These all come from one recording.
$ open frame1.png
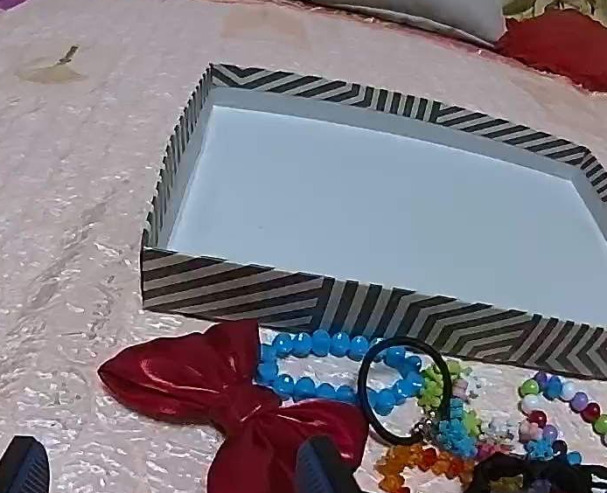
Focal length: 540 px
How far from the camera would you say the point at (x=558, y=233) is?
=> Its depth is about 37.0 centimetres.
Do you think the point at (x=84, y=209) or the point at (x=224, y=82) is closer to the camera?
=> The nearer one is the point at (x=84, y=209).
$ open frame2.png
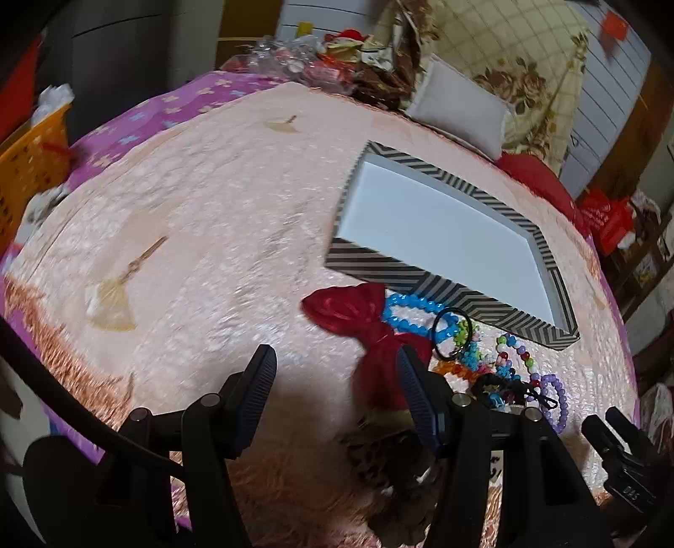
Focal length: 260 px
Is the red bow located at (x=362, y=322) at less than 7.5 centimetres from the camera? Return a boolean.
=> false
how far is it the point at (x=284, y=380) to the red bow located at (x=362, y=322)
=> It's about 6.8 centimetres.
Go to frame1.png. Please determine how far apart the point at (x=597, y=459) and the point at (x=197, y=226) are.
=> Around 24.7 centimetres, point to point.
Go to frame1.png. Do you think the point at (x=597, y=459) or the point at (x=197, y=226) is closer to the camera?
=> The point at (x=597, y=459) is closer.
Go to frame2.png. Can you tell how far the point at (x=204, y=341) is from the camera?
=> Roughly 15.8 centimetres from the viewpoint.
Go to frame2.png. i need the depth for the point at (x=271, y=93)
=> About 47.8 centimetres from the camera.
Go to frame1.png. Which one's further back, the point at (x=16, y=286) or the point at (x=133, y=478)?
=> The point at (x=16, y=286).
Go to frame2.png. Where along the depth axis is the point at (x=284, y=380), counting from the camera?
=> 15.9 centimetres, roughly.
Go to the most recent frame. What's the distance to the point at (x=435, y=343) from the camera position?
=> It's about 19.5 centimetres away.
